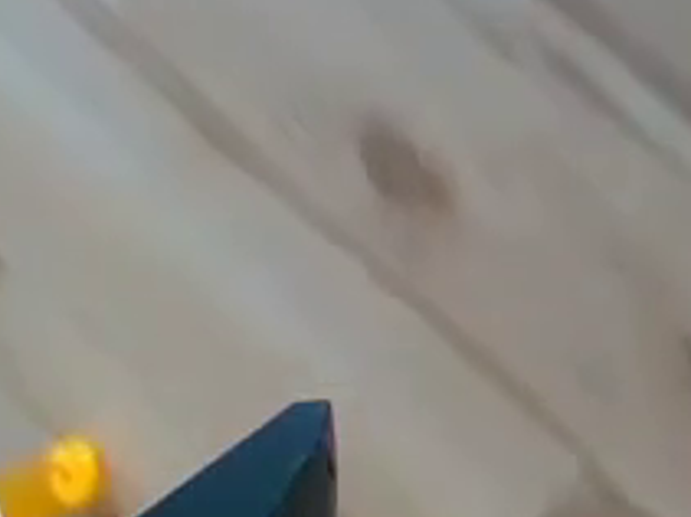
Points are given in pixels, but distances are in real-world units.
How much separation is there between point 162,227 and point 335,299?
64 millimetres

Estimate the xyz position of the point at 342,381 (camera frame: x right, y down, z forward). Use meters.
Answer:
(0.000, 0.038, 0.330)

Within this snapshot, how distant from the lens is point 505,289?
307 millimetres

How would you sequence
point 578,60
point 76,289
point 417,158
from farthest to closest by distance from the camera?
point 76,289
point 417,158
point 578,60

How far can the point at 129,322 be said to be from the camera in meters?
0.358

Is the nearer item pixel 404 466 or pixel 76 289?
pixel 404 466

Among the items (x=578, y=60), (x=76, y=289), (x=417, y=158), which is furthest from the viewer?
(x=76, y=289)

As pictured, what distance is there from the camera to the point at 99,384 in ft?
1.199

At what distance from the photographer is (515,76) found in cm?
29.8

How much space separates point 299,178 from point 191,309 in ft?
0.190

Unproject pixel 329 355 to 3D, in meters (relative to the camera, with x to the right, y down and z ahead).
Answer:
(-0.004, 0.030, 0.331)

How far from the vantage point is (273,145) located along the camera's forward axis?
0.330m

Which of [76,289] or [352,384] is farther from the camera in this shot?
[76,289]

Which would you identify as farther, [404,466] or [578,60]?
[404,466]

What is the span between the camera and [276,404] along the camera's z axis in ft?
1.115

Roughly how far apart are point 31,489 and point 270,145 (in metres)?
0.131

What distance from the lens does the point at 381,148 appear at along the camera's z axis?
0.316 metres

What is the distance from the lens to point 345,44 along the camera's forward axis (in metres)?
0.317

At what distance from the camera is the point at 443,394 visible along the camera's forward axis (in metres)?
0.318

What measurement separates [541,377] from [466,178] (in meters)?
0.062

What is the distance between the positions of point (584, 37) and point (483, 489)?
136 mm

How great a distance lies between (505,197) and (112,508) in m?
0.175

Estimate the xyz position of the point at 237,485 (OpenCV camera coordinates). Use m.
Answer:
(-0.008, 0.018, 0.083)
